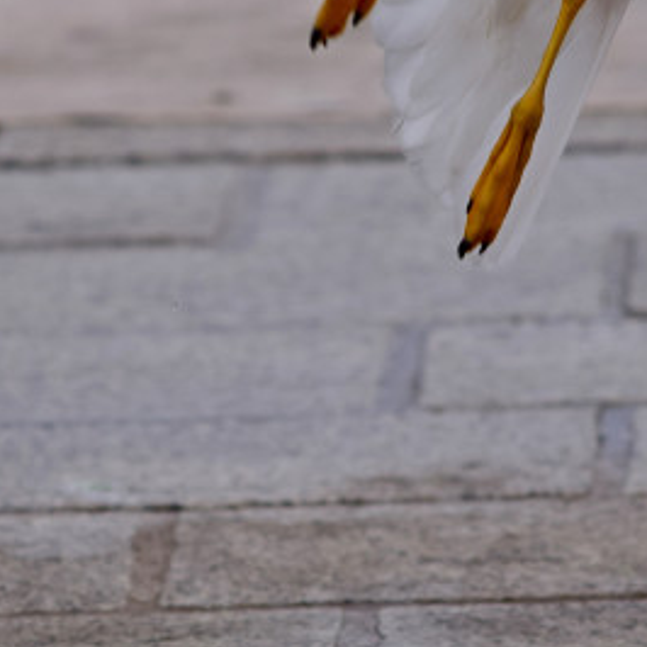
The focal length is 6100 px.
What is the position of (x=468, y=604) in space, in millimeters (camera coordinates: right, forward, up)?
(215, 9082, -418)

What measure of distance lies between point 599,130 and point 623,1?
3.91 meters

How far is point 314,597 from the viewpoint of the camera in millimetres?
9179

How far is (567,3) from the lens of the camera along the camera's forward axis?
30.7 ft

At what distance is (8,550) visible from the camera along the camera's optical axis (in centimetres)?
963

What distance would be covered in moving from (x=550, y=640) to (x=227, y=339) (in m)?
2.79

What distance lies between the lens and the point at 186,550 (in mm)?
9566

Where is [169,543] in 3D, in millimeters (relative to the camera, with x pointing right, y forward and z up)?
(-243, 9621, -347)

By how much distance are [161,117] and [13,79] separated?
2.85ft

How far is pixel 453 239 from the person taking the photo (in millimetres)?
12367

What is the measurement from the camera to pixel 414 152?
391 inches

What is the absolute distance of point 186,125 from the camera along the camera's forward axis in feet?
45.3

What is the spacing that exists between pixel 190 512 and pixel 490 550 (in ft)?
2.00

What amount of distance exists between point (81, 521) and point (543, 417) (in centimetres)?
109

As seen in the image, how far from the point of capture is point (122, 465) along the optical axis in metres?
10.3

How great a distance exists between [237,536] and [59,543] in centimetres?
28

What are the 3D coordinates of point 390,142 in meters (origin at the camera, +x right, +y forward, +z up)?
(0.15, 13.50, 0.40)

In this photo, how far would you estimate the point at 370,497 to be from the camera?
9963 millimetres
